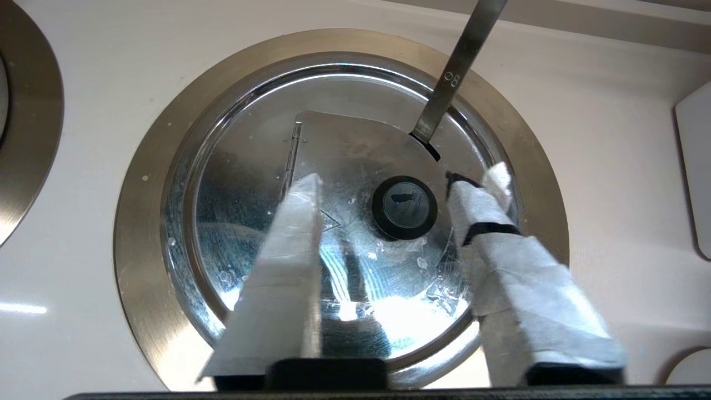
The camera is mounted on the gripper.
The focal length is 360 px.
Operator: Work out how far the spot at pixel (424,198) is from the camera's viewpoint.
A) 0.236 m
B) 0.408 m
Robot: A) 0.236 m
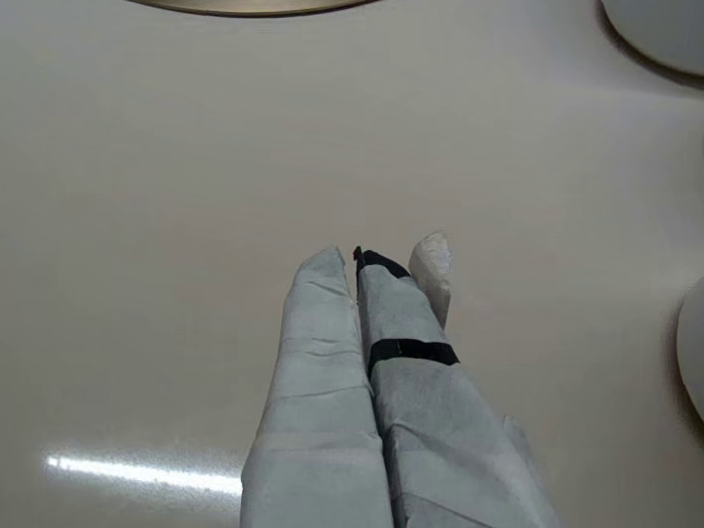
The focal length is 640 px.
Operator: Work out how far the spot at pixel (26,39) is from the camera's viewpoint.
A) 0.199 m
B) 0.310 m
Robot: B) 0.310 m
